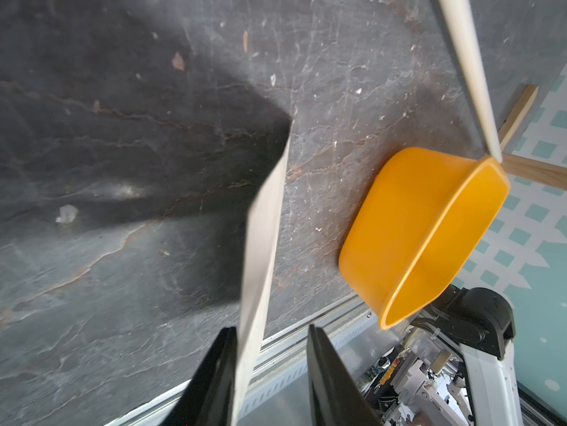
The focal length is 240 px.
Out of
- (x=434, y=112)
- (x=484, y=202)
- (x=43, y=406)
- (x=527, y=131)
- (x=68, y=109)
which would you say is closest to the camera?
(x=68, y=109)

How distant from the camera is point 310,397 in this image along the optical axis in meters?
0.09

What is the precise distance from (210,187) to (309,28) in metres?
0.09

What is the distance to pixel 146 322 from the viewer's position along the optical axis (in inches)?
5.41

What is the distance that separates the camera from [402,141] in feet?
0.74

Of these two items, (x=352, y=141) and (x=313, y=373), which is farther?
(x=352, y=141)

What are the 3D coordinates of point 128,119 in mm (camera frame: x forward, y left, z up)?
(88, 60, 34)

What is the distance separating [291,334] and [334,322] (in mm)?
96

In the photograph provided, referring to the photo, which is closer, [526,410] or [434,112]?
[434,112]

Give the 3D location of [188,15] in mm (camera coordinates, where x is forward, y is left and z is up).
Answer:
(85, 36, 69)

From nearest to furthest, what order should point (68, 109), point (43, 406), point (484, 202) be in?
1. point (68, 109)
2. point (43, 406)
3. point (484, 202)

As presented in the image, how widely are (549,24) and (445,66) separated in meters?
0.26

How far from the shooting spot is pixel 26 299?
0.307 feet

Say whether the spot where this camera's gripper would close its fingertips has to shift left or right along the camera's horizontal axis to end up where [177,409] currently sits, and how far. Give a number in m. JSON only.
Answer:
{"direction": "left", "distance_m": 0.021}

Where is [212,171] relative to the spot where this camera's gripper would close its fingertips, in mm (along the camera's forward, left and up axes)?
(23, 31, 68)

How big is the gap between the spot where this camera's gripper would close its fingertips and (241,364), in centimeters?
1.4

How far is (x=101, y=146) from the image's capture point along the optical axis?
0.283 feet

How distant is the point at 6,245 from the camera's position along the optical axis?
0.267 ft

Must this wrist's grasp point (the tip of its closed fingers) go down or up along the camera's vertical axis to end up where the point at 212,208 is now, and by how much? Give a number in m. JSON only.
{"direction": "up", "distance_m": 0.051}

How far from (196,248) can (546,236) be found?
0.76 metres

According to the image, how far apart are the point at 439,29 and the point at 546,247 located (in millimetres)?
631

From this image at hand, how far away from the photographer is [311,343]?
0.09m

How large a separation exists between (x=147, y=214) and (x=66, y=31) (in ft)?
0.22

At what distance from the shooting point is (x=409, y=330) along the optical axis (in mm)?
788

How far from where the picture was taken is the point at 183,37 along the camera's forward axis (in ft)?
0.28

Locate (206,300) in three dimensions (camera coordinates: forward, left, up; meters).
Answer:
(0.160, 0.053, -0.055)

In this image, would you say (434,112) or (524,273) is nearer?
(434,112)
